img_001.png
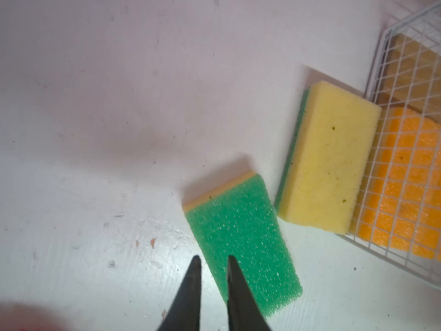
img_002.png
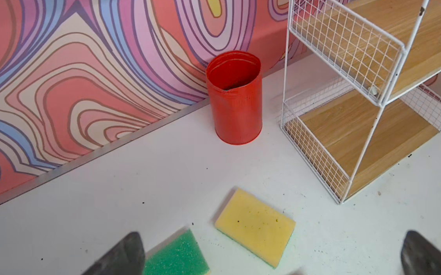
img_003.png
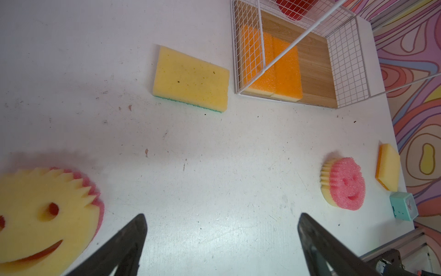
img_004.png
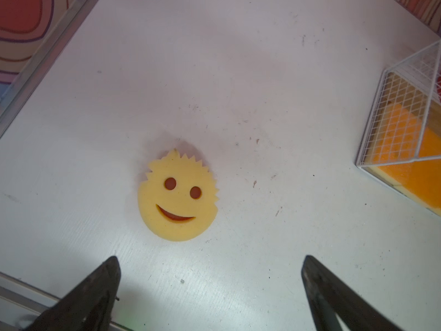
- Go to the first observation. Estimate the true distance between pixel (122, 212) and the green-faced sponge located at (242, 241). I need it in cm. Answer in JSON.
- {"result_cm": 9.9}
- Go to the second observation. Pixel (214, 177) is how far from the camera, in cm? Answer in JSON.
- {"result_cm": 53.0}
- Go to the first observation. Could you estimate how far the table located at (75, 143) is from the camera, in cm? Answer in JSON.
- {"result_cm": 13.2}
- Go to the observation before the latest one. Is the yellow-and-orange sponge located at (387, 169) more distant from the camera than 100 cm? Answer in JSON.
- {"result": false}
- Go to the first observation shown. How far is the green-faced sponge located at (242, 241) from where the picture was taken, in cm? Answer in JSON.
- {"result_cm": 15.4}
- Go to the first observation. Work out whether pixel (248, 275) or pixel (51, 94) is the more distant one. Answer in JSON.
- {"result": "pixel (248, 275)"}
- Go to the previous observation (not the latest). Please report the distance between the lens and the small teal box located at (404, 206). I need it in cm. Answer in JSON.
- {"result_cm": 43.0}
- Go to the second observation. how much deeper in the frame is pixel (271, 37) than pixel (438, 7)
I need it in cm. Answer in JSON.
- {"result_cm": 30.0}
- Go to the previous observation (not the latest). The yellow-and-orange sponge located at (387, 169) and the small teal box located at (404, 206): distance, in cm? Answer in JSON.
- {"result_cm": 10.0}
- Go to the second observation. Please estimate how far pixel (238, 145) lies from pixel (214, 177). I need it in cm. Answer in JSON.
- {"result_cm": 8.0}
